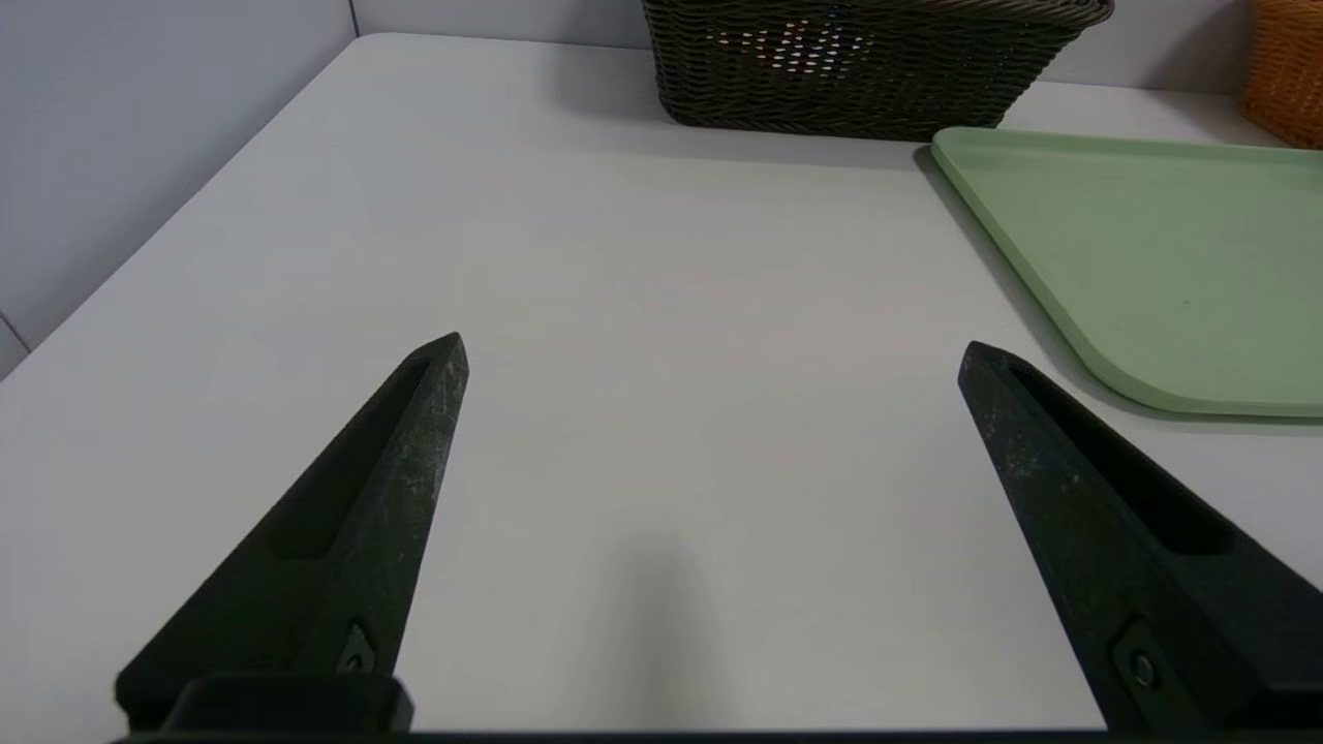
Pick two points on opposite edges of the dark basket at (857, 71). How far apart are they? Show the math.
True span ≈ 24.4 cm
Edge pixels: (655, 71), (1042, 71)
Span in the image = 1042 − 655 = 387 px
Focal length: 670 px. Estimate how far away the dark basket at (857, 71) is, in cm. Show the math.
Depth = focal length × true span / span in the image = 670 × 24.4 / 387 = 42.2 cm
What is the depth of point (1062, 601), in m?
0.094
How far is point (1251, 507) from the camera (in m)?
0.234
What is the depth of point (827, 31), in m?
0.392
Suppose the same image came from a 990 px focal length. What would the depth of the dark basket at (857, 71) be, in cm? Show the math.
Depth = focal length × true span / span in the image = 990 × 24.4 / 387 = 62.4 cm
